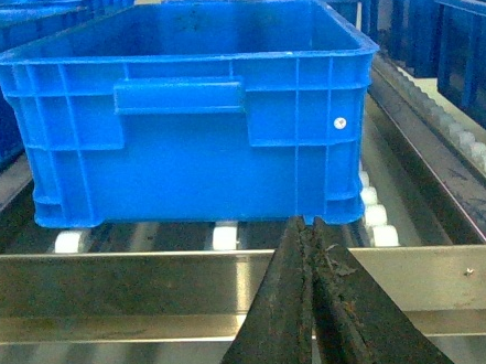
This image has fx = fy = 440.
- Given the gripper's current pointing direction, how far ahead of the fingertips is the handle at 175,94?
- 24.0 cm.
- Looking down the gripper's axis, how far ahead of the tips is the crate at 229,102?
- 23.8 cm.
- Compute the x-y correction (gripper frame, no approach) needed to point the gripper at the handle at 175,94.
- 7.7 cm left; 7.7 cm down.
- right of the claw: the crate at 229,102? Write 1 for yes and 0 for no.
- 0
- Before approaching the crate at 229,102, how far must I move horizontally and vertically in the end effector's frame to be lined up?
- 3.5 cm left; 8.3 cm down.
